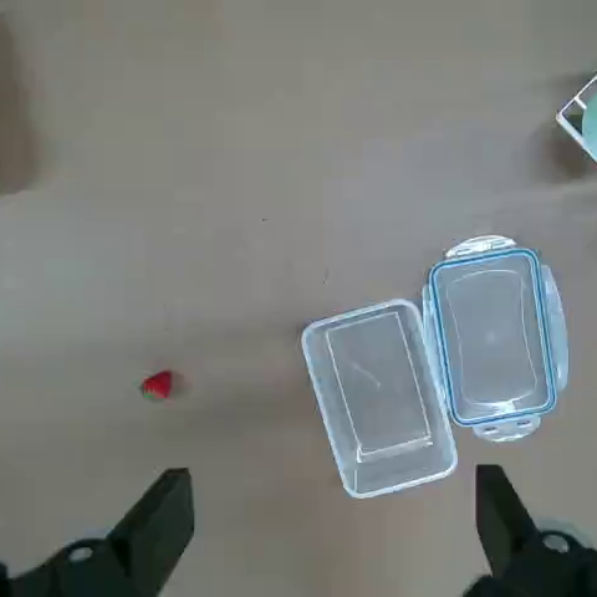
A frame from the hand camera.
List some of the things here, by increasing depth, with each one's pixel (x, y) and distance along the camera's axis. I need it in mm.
red strawberry: [159, 386], 563 mm
clear plastic lid: [489, 309], 569 mm
clear plastic container: [382, 409], 583 mm

